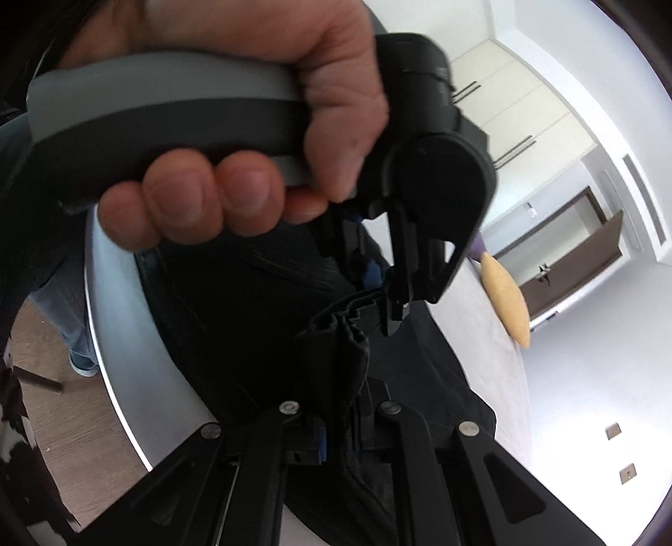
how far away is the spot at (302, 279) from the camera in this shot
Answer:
Approx. 0.19 m
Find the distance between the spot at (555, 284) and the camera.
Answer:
Approx. 2.05 m
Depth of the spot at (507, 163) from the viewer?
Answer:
Approx. 2.01 m
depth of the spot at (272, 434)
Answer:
Approx. 0.07 m
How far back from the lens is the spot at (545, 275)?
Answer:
Approx. 2.13 m
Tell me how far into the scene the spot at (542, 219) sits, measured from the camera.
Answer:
Approx. 2.18 m
